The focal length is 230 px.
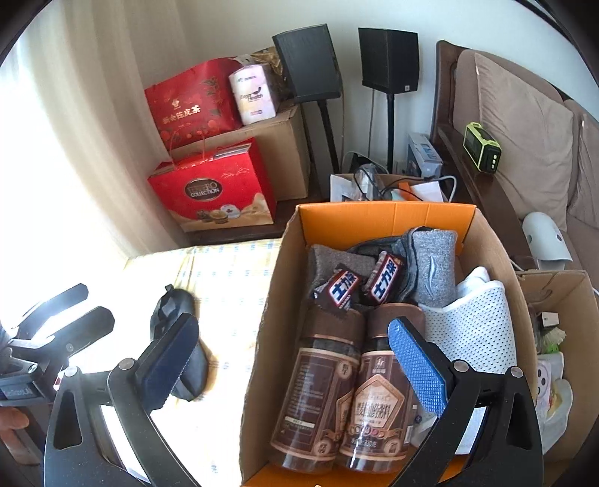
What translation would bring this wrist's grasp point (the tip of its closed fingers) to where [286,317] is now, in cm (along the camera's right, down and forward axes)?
(-0.9, 3.6, 10.5)

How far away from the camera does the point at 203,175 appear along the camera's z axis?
1.733 ft

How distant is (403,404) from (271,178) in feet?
2.023

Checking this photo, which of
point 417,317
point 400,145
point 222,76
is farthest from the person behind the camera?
point 400,145

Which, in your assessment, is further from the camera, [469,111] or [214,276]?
[469,111]

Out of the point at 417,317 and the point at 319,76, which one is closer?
the point at 417,317

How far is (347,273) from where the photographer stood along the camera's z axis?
246 millimetres

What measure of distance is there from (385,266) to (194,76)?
580 mm

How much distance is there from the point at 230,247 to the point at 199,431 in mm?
287

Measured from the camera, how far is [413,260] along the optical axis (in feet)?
0.786

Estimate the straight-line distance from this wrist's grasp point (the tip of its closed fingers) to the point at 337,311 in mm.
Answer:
87

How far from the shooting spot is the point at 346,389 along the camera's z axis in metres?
0.168

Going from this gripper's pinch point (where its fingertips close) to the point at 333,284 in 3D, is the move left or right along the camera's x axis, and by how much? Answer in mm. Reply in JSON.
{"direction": "right", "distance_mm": 36}

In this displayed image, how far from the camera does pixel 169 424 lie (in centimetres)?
20.0

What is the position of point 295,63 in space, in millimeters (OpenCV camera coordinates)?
(5, -478, 452)

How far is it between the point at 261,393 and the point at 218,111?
1.914ft

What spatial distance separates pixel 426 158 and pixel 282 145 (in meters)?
0.478

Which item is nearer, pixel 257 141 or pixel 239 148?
pixel 239 148

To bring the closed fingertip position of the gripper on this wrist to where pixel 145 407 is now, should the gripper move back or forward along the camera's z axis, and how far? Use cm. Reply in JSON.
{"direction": "back", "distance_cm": 8.2}

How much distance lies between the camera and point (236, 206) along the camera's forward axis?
611mm

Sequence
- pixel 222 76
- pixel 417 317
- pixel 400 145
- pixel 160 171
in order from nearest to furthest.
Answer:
pixel 417 317
pixel 222 76
pixel 160 171
pixel 400 145

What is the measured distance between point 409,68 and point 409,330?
76.1cm

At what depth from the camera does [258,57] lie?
0.528m

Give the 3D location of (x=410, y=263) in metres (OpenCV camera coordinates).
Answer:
(0.138, 0.018, 0.248)

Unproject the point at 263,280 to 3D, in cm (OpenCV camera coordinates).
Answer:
(-4.3, 4.5, 32.4)

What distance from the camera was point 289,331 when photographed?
0.239 meters

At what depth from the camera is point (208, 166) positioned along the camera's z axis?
50.8cm
